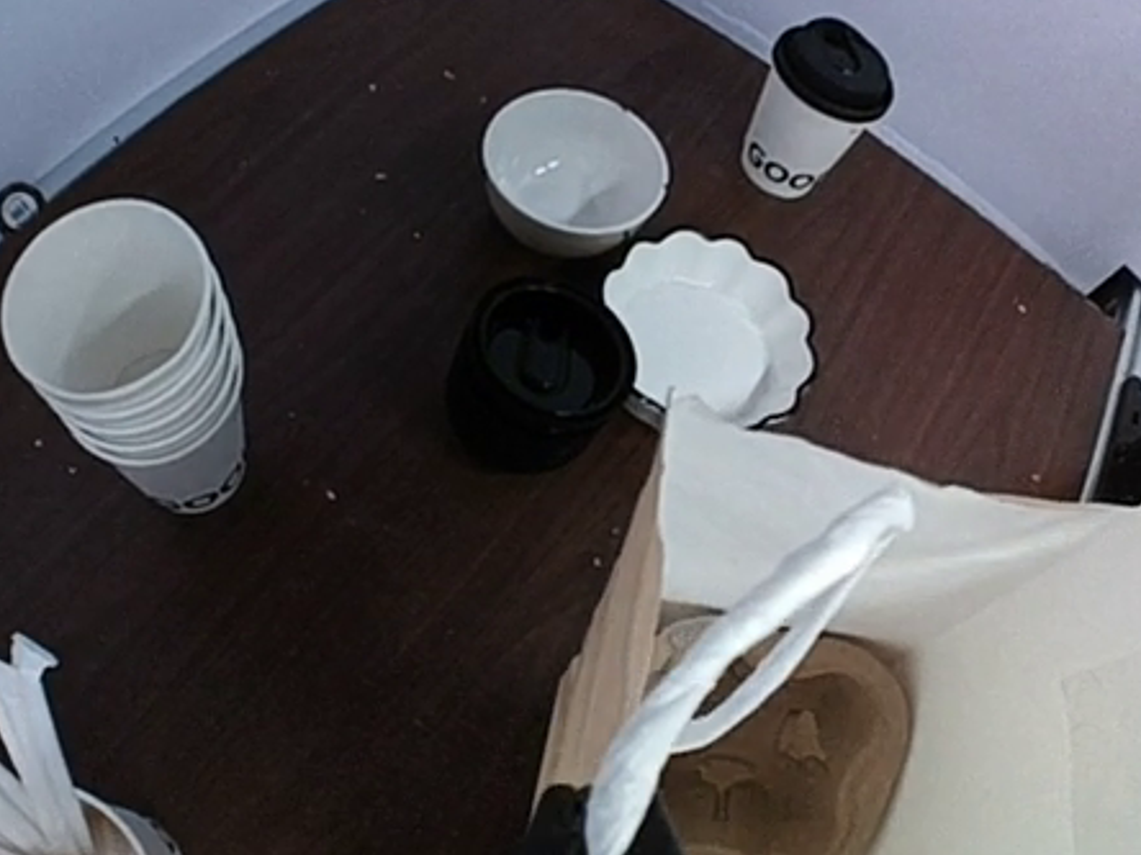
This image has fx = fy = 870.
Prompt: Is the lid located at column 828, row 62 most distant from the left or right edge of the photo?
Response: Left

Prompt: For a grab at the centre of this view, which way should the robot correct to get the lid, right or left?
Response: Right

